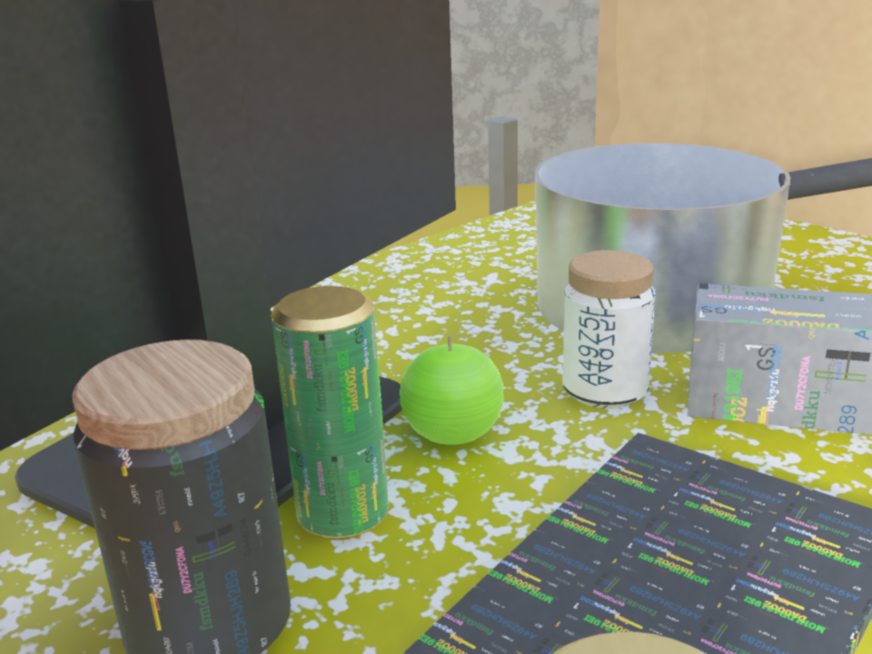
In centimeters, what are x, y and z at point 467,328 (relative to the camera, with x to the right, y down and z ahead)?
(2.6, 0.1, 75.0)

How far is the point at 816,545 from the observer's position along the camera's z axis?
464 mm

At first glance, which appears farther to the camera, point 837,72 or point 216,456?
point 837,72

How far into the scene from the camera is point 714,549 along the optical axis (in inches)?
18.29

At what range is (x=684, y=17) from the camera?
986 millimetres

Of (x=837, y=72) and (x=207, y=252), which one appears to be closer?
(x=207, y=252)

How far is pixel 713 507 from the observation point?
49.6cm

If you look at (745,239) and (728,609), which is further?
(745,239)

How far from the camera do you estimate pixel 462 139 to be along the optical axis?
326.9 cm

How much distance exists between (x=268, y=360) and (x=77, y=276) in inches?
5.50

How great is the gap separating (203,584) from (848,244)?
737mm

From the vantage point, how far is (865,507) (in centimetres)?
49.1

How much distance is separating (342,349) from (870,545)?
0.939 feet

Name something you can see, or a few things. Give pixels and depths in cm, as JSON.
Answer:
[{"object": "pot", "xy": [671, 234], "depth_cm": 65.3}]

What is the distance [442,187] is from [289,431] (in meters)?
0.344

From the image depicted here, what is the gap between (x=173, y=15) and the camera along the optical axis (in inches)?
18.33

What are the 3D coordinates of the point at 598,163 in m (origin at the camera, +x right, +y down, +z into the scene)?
(0.147, -0.148, 0.824)

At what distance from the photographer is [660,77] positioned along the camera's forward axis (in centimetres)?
103.1
